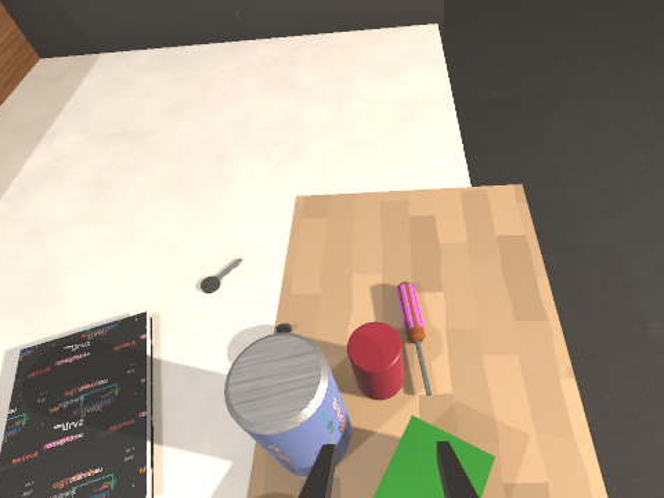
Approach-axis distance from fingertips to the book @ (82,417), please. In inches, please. 9.5 inches in the pointing direction.
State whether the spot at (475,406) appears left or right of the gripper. My answer: right.
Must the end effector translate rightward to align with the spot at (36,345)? No.
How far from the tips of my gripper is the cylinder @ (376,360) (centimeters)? About 21.1 centimeters from the cylinder @ (376,360).
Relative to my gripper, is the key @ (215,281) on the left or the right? Looks like left.
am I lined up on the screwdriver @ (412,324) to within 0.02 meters No.
